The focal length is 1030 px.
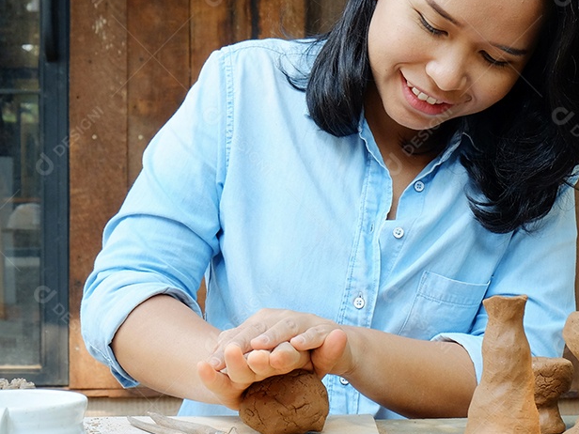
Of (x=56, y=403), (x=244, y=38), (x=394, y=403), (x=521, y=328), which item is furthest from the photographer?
(x=244, y=38)

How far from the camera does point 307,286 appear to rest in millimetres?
1583

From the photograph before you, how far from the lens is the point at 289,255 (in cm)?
158

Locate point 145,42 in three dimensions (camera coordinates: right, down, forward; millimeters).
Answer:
(-402, -487, 2900)

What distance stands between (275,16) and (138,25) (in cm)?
38

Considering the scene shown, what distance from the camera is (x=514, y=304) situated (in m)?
1.06

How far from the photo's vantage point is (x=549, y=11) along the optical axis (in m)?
1.42

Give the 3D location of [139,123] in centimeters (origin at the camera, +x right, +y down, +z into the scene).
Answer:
(-42, -26, 291)

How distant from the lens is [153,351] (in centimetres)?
140

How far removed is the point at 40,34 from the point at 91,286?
1552 mm

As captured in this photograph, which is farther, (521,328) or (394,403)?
(394,403)

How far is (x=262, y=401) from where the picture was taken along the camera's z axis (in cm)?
119

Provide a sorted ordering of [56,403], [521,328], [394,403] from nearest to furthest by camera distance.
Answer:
[56,403] → [521,328] → [394,403]

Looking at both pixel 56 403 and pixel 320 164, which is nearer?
pixel 56 403

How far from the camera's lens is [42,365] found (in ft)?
9.77

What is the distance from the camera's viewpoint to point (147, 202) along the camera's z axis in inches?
60.0

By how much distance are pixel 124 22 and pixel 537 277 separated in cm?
169

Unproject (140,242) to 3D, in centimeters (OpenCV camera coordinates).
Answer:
(-22, 4, 150)

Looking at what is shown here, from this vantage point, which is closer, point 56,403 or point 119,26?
point 56,403

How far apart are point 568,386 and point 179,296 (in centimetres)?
56

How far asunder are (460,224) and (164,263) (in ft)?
1.50

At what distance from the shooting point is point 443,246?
1583mm

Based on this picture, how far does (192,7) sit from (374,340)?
1752 mm
